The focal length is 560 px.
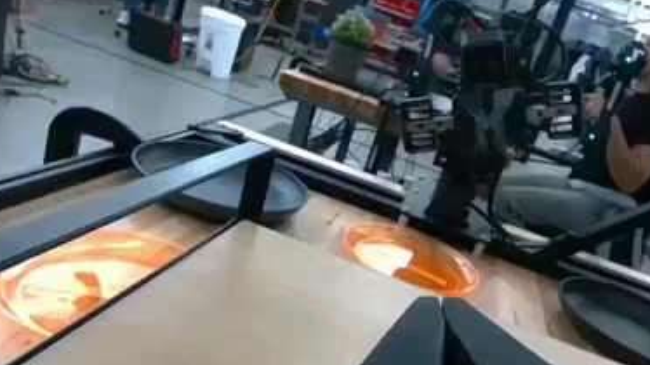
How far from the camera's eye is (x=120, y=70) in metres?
3.99

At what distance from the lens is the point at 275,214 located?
2.026 ft

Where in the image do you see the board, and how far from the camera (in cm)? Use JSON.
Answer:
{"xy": [235, 325], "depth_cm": 42.8}

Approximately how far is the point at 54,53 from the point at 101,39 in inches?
28.19

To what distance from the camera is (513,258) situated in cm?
73.0

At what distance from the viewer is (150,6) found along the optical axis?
458.3cm

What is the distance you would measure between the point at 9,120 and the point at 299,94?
1756mm

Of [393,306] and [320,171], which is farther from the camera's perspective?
[320,171]

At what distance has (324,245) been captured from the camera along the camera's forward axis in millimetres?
612

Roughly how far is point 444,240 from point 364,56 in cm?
121.1

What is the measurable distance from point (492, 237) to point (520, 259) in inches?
1.95

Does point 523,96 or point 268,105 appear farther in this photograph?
point 268,105

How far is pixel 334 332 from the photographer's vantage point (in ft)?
1.47

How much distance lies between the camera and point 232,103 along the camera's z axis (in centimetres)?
401.9

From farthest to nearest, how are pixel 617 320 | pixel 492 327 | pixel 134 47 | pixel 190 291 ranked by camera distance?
pixel 134 47 → pixel 617 320 → pixel 190 291 → pixel 492 327

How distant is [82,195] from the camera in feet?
1.80

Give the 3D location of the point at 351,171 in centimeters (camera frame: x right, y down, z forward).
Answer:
(4.1, -1.5, 81.4)

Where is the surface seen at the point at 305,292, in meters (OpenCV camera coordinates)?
(-0.016, 0.097, 0.492)
